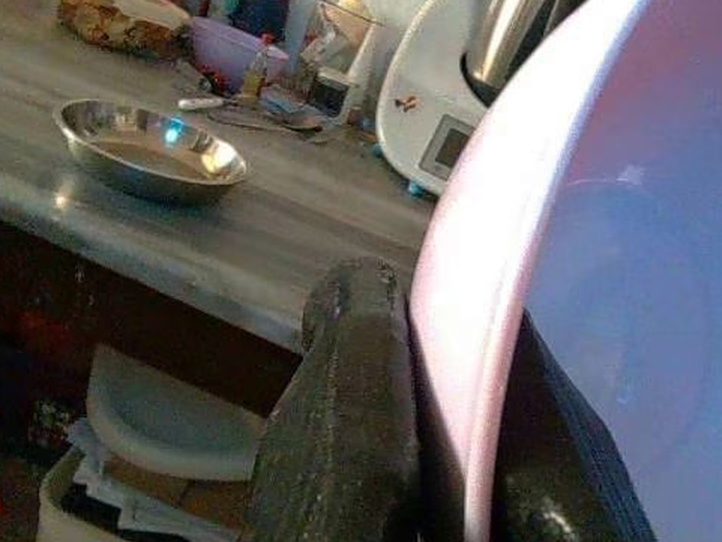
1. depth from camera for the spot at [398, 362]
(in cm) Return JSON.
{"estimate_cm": 6.9}
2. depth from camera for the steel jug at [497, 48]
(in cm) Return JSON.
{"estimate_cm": 75.6}
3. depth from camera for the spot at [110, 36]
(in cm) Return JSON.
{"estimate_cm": 76.6}
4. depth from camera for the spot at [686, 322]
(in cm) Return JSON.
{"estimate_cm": 13.2}
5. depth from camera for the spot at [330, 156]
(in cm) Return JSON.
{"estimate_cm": 75.9}
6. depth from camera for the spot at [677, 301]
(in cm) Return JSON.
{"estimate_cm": 13.1}
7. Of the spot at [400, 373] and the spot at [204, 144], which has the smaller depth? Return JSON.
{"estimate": "spot at [400, 373]"}
